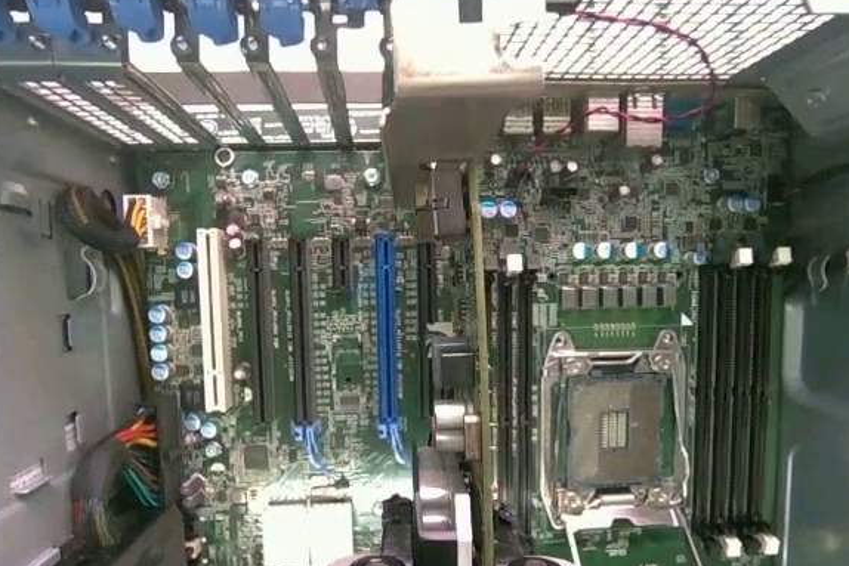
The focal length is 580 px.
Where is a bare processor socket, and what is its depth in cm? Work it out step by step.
Position in the image: (617, 424)
Edge pixels: (611, 351), (614, 508)
Apparent size = √((614 - 611)² + (508 - 351)²) = 157 px
True size ≈ 8.0 cm
Depth = focal length × true size / apparent size = 580 × 8.0 / 157 = 29.6 cm
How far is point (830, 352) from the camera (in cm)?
27.4
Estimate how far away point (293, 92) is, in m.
0.203
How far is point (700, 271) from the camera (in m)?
0.294
